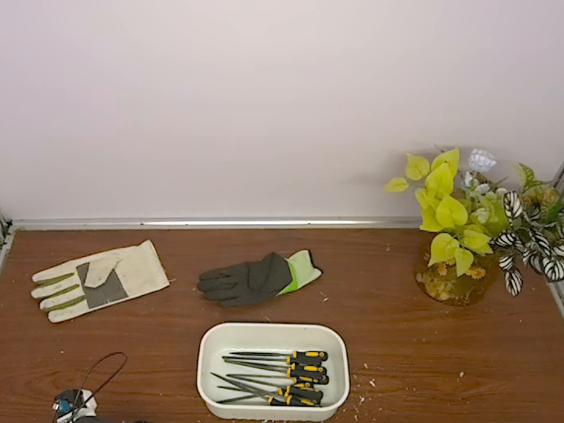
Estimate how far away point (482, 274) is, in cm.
102.6
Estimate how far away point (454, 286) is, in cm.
110.0
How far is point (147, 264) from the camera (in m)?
1.18
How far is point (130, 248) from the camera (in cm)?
118.9
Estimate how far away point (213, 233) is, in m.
1.23
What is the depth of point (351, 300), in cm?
111.8
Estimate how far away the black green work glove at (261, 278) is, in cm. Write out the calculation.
Actual span ≈ 24.2 cm
Opposite edges: (204, 292), (318, 264)
Span in pixels = √((318 − 204)² + (292 − 264)²) = 117 px
Focal length ≈ 570 px
Depth = focal length × actual span ÷ span in pixels = 570 × 24.2 ÷ 117 = 117.9 cm
